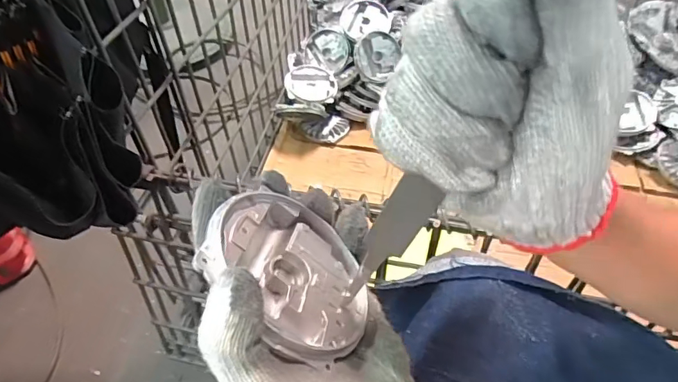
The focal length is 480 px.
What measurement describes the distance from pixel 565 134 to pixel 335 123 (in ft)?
2.87

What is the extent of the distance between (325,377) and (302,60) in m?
0.98

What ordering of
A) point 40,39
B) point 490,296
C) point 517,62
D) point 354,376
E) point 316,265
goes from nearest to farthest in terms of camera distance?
1. point 517,62
2. point 354,376
3. point 316,265
4. point 490,296
5. point 40,39

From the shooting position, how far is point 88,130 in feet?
1.15

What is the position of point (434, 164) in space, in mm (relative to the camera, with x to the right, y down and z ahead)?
(41, -11, 206)

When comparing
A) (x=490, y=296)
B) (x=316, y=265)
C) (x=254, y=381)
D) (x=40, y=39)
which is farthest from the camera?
(x=40, y=39)

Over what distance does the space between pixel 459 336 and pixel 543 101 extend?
0.25m

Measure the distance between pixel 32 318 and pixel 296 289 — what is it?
2.849ft

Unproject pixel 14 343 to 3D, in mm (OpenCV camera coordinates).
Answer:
(-594, 279, 886)

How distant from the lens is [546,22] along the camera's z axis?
0.561 ft

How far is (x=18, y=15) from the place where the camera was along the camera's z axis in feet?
1.30

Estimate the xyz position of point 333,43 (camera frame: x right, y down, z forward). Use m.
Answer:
(-0.013, -0.344, 1.130)

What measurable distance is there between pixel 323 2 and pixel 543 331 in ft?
3.34

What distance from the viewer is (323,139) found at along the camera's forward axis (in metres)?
1.04

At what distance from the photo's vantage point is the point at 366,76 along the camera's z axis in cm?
106.1

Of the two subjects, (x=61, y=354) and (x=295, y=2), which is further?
(x=295, y=2)

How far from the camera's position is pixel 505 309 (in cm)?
38.9

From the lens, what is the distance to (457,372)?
1.279 feet

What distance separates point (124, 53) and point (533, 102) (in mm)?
496

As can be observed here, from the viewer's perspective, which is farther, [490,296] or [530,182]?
[490,296]

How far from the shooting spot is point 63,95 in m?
0.43

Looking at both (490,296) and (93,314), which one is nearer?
(490,296)

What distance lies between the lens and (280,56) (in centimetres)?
106.8
